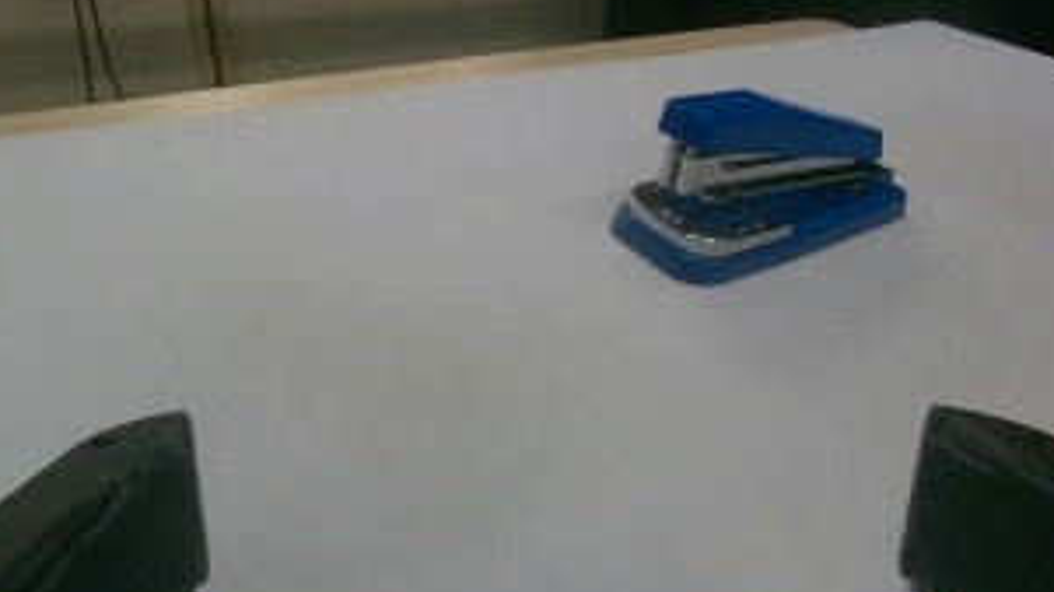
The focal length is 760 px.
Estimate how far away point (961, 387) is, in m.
0.247
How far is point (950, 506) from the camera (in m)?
0.084
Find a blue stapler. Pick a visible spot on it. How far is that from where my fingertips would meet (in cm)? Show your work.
Where the fingertips would meet: pixel (541, 443), depth ≈ 11.4 cm
Blue stapler: pixel (772, 187), depth ≈ 29.6 cm
Forward = object depth − fingertip depth = 29.6 − 11.4 = 18.2 cm
Right of the fingertips ≈ 10.6 cm
Down from the fingertips ≈ -8.8 cm
Total distance = √(forward² + right² + down²) = √(18.2² + 10.6² + (-8.8)²) = 22.8 cm
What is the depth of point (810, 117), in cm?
28.8
